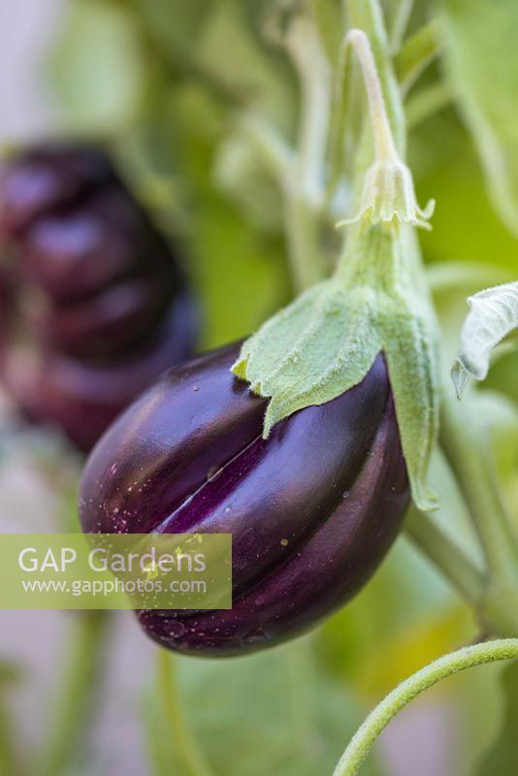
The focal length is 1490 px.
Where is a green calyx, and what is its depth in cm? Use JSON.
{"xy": [354, 342], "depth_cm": 44.1}
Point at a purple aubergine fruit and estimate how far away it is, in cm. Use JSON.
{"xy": [254, 497], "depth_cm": 42.6}
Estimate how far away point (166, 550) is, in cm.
43.5
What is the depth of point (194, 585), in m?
0.43
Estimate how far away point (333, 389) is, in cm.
43.2
